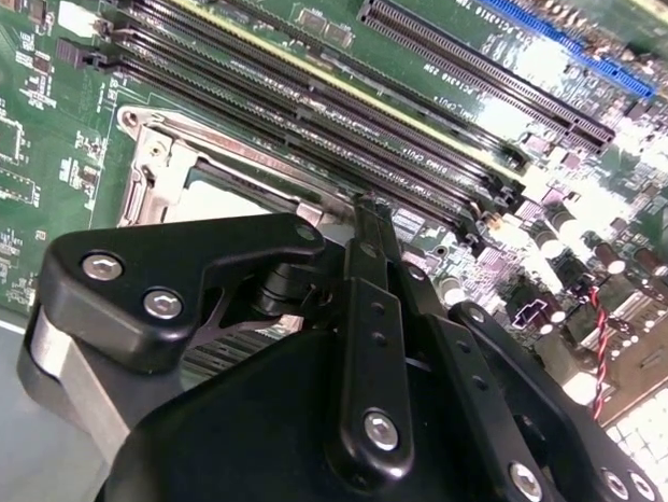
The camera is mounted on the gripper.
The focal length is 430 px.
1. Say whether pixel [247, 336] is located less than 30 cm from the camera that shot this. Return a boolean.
true
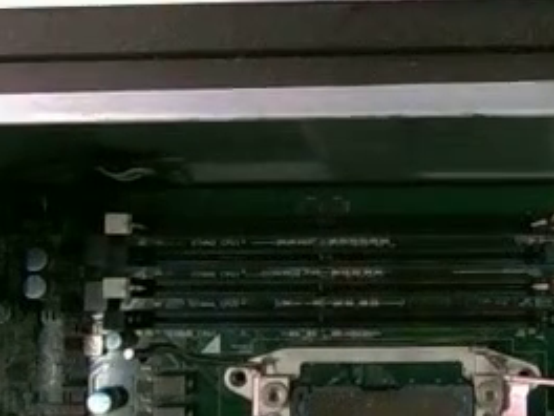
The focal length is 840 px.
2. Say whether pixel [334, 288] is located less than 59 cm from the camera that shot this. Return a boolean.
true
